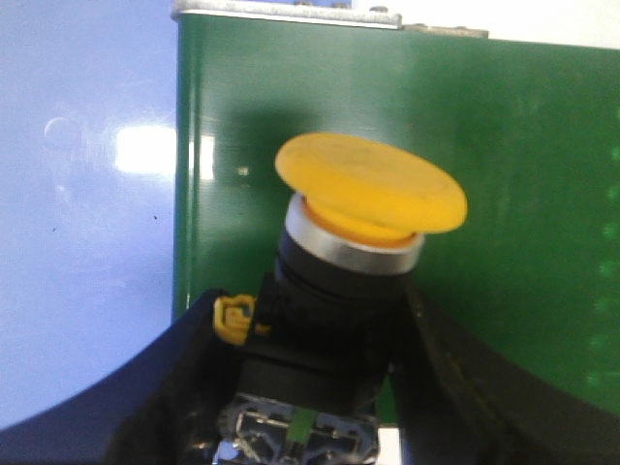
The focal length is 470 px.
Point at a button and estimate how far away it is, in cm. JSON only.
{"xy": [374, 189], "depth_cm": 10.3}
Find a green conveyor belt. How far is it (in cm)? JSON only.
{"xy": [524, 194], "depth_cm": 18.1}
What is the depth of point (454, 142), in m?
0.177
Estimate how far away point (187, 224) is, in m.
0.175
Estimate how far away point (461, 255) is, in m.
0.182
